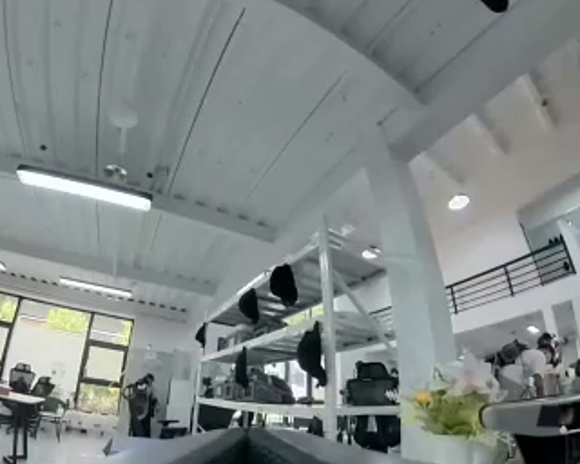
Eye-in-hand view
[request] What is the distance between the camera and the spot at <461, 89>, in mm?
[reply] 1678mm
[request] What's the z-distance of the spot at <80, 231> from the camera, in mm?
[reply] 3102mm
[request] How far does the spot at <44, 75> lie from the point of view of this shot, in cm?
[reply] 149cm
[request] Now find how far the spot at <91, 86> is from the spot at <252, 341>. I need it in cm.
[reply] 222cm
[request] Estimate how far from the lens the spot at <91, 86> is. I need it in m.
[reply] 1.68m
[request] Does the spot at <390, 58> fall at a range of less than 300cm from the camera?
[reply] yes
